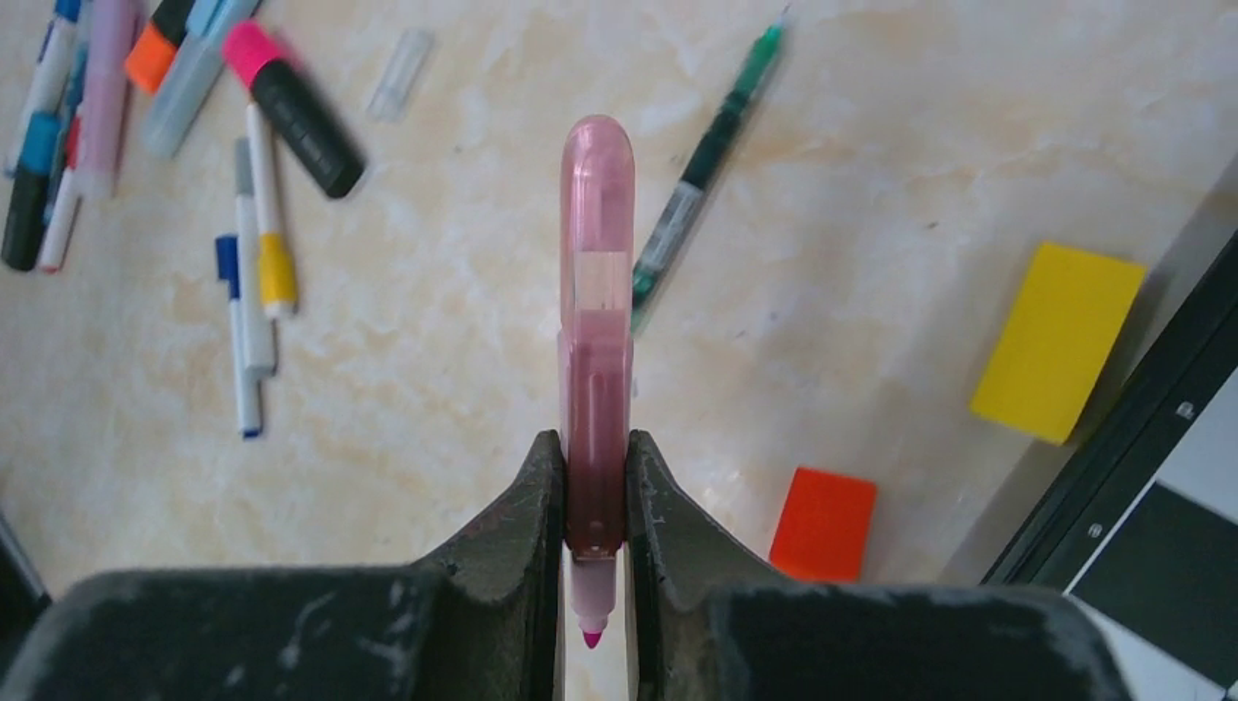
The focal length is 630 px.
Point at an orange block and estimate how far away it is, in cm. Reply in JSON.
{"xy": [822, 520], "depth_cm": 19.4}
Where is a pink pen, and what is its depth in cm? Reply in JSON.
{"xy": [596, 219], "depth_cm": 10.6}
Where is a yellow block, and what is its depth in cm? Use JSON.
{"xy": [1057, 341], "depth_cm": 16.7}
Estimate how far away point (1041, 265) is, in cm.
17.0
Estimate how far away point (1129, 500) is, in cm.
15.4
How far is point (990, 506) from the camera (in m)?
0.184
